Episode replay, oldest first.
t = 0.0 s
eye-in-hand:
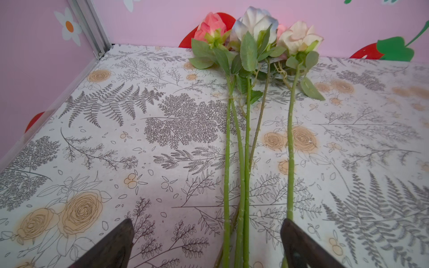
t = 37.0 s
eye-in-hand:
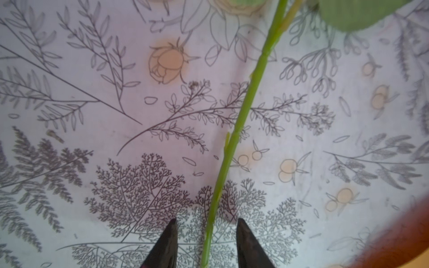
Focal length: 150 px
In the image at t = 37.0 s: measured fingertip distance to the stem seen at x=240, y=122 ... 2.5 in
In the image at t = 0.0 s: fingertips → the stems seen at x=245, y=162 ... 4.0 in
